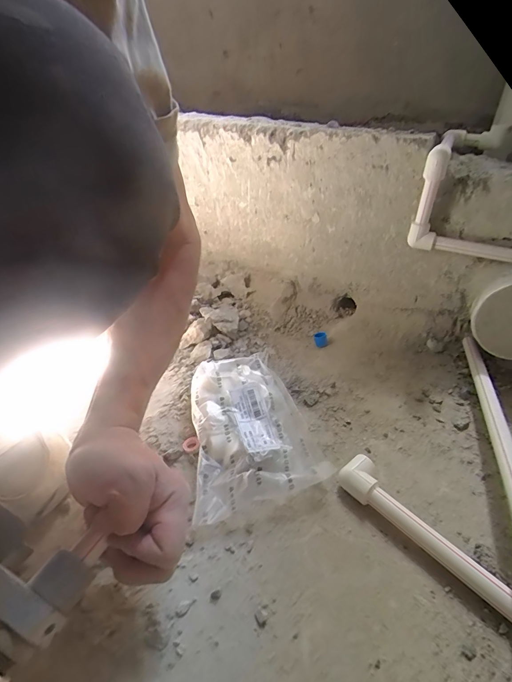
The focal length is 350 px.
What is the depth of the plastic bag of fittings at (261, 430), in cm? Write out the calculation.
Endpoints: (255, 353), (255, 510)
Physical size ≈ 19.9 cm
Apparent size = 510 - 353 = 157 px
Depth = focal length × physical size / apparent size = 350 × 19.9 / 157 = 44.4 cm
